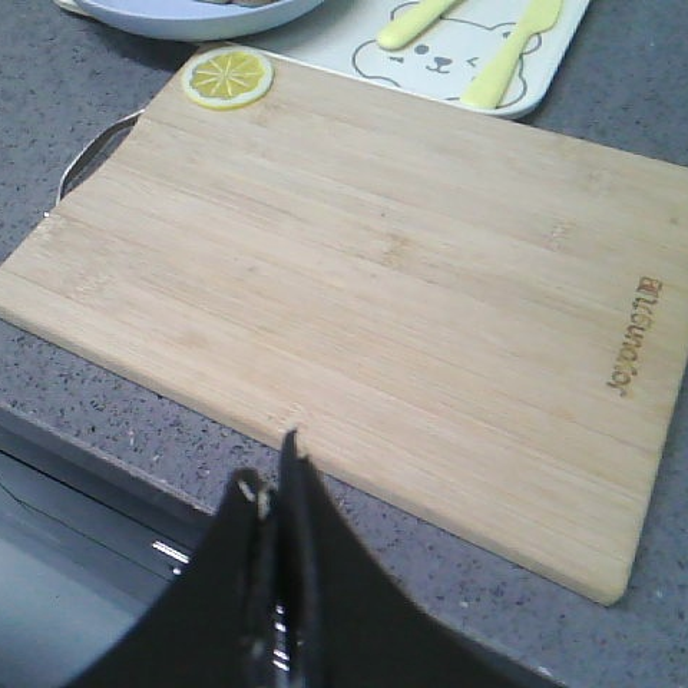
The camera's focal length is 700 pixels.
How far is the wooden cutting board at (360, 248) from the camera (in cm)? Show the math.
Physical span: about 32.0 cm
Opposite edges: (128, 138), (675, 397)
Span in pixels = sqrt((675 - 128)^2 + (397 - 138)^2) = 605 px
Distance from the camera = focal length * physical span / span in pixels = 700 * 32.0 / 605 = 37.0 cm
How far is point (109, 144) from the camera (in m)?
0.45
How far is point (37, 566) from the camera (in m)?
1.16
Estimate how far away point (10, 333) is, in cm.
37.4
